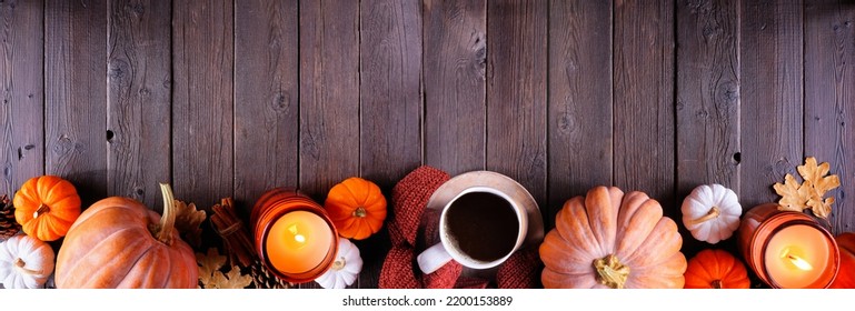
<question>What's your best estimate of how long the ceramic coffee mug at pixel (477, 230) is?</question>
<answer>121 millimeters</answer>
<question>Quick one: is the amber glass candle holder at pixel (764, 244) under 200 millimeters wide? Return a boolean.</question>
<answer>true</answer>
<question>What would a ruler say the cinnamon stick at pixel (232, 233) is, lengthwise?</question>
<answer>76 millimeters</answer>
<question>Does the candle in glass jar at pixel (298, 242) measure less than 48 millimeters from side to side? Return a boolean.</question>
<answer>false</answer>
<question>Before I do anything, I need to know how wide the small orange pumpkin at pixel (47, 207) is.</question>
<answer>70 millimeters</answer>
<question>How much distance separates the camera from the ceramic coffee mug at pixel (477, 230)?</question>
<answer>618 millimeters</answer>
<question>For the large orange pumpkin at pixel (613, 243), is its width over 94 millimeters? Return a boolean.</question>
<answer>true</answer>
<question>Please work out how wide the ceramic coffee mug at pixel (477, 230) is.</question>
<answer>84 millimeters</answer>
